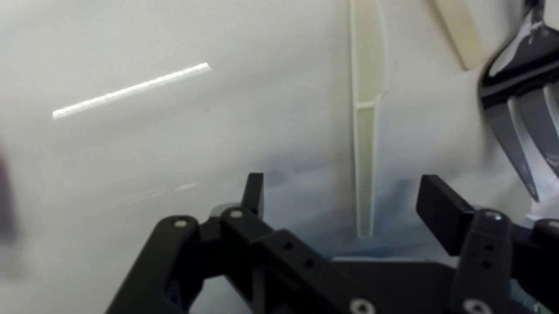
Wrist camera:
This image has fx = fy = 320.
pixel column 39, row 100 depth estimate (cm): 16
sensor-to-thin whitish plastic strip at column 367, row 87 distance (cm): 16
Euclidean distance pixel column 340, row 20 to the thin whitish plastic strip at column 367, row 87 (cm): 3
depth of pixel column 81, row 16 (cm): 14
